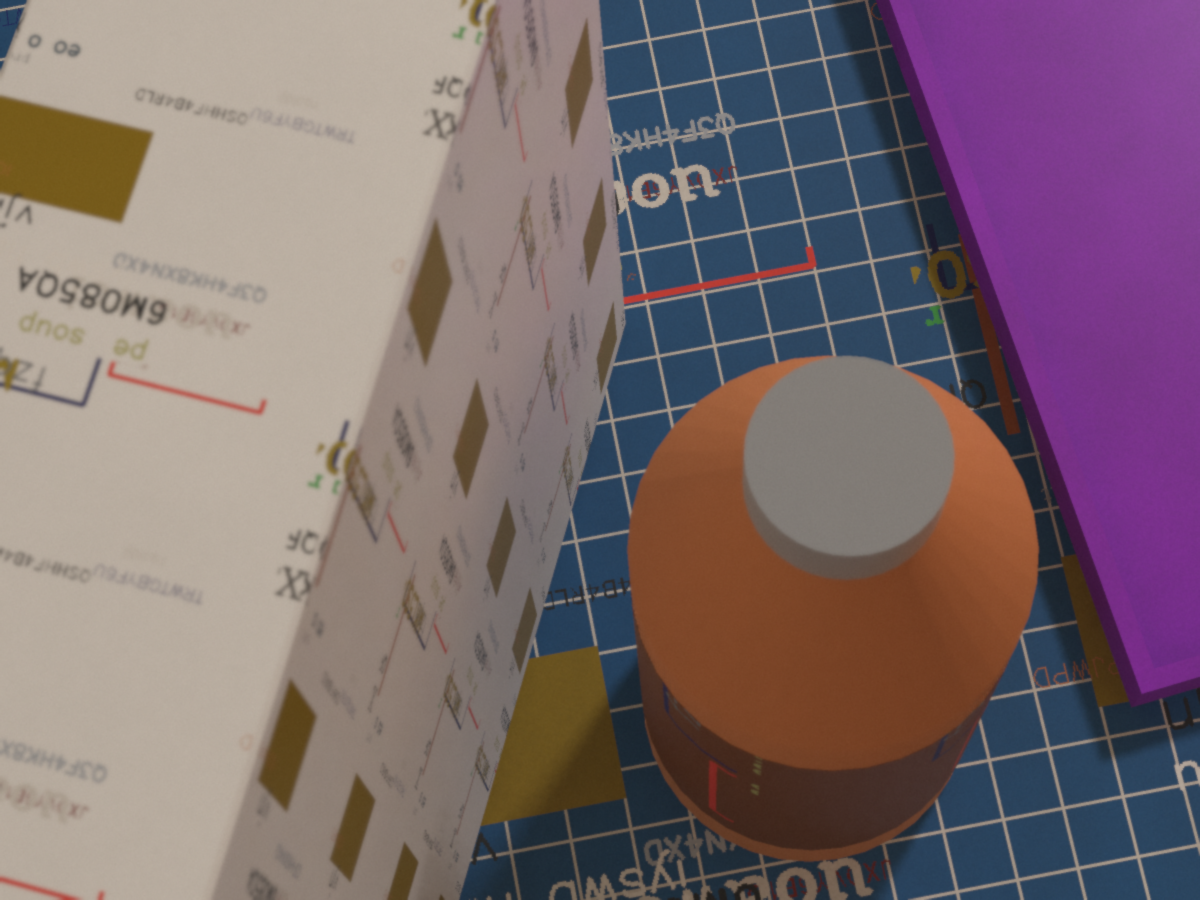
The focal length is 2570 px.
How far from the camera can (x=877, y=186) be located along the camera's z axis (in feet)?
1.83

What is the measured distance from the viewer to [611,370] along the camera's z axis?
0.55 metres

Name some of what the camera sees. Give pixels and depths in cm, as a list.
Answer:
- bottle (824, 600): 38.4 cm

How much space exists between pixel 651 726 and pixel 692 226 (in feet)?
0.40

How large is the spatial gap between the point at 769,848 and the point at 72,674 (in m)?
0.23

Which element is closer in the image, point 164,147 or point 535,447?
point 164,147

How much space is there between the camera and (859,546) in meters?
0.36

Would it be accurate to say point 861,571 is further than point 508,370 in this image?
No

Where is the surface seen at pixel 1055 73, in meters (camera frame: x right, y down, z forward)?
(0.099, -0.082, 0.561)

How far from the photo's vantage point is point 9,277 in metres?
0.32

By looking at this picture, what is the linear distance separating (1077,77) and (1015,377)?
2.80 inches

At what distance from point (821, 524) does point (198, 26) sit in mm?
111

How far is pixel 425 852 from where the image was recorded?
45.3 centimetres

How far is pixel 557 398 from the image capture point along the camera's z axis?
0.47 m

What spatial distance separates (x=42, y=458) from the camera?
312mm

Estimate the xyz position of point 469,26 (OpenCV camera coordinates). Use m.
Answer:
(-0.017, -0.054, 0.328)

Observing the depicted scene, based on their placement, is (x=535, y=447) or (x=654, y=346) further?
(x=654, y=346)

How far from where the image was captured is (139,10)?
33.0 cm
